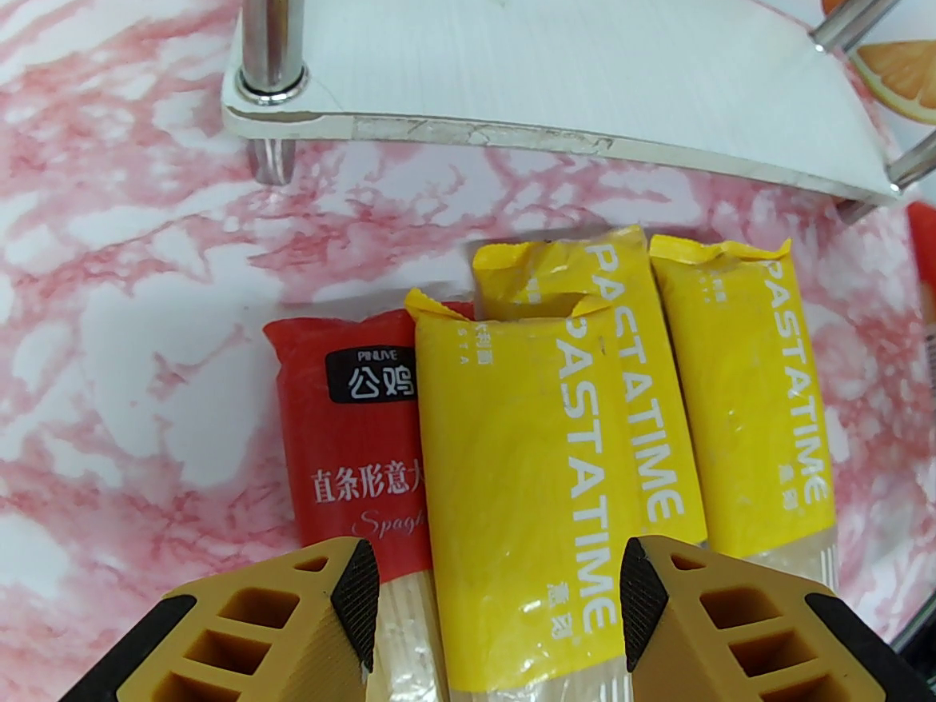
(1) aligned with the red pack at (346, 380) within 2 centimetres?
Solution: nope
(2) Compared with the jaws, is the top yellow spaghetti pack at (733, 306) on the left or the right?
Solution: right
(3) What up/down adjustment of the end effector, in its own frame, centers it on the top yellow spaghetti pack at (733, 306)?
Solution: down by 3.1 centimetres
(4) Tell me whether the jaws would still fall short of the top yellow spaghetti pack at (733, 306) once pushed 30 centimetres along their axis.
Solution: nope
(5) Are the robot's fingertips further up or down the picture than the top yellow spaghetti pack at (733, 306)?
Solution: down
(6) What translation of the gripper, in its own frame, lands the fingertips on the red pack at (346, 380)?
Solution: left by 4.5 centimetres, down by 3.0 centimetres, forward by 9.5 centimetres
